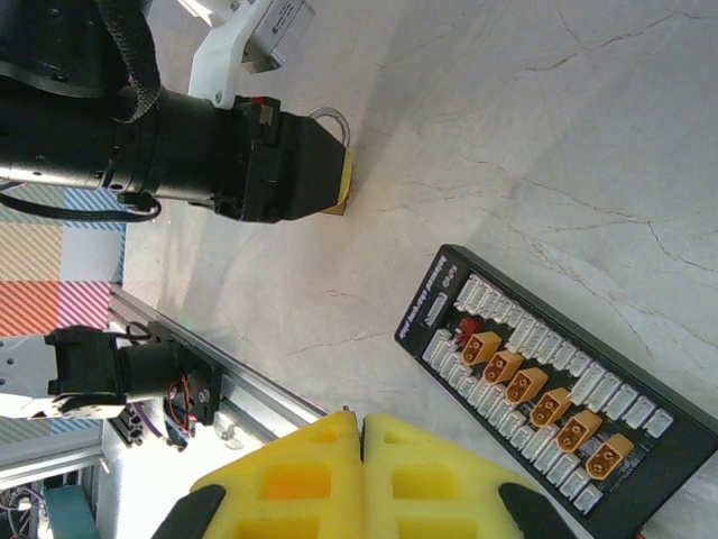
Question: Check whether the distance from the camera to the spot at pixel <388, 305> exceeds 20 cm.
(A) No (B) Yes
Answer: B

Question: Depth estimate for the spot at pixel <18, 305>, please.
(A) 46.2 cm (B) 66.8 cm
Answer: B

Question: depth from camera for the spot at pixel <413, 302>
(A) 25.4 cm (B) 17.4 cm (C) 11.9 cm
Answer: A

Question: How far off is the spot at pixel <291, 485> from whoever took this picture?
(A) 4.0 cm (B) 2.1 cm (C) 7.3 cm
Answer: C

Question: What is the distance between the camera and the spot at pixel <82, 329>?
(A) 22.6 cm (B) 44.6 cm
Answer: B

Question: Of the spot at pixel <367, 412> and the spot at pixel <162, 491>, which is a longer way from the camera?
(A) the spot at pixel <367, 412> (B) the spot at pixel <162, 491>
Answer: B

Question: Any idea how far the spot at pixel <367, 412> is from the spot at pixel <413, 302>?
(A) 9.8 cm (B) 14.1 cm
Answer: A

